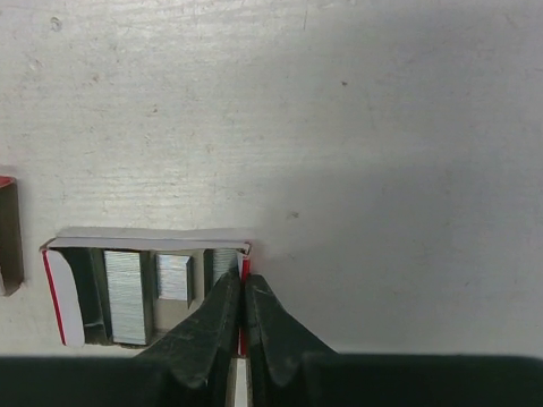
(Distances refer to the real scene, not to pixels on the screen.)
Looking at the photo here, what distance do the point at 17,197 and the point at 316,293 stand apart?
103 mm

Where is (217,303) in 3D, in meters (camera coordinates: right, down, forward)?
(-0.014, 0.025, 0.109)

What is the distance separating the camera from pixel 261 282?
13.1cm

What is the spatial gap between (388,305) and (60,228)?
111 millimetres

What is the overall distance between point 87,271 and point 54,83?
2.29 inches

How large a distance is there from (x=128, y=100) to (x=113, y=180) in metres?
0.03

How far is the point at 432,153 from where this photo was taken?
0.13m

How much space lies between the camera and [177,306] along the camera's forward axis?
14.5 cm

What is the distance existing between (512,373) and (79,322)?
0.14 meters

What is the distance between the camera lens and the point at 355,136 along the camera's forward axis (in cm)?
12.9

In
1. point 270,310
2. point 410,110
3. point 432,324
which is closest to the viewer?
point 270,310

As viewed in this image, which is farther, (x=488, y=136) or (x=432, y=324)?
(x=432, y=324)

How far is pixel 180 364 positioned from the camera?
7.3cm

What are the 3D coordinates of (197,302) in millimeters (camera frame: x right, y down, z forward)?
(-24, 33, 145)

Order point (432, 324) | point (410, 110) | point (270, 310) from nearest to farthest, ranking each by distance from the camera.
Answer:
point (270, 310)
point (410, 110)
point (432, 324)

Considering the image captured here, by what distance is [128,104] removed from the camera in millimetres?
130

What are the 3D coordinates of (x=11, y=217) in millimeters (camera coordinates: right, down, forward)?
(-84, 4, 140)

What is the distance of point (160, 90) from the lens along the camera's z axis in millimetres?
128

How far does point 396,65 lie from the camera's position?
12.2 centimetres

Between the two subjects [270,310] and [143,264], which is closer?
[270,310]

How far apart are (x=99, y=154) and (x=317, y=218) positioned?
7.0cm

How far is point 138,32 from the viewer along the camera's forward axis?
0.405ft
